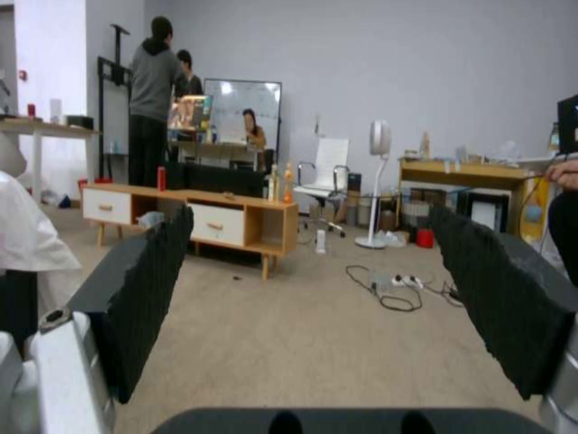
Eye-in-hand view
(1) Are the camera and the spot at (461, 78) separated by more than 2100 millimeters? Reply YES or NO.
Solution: YES.
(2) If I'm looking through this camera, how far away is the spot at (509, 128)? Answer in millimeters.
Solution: 3999 millimeters, roughly.
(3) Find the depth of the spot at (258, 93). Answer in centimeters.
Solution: The depth is 485.9 centimeters.
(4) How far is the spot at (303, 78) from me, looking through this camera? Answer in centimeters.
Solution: Looks like 477.9 centimeters.
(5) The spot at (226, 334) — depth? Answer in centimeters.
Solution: Approximately 128.8 centimeters.
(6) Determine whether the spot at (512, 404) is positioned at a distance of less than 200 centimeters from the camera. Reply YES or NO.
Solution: YES.
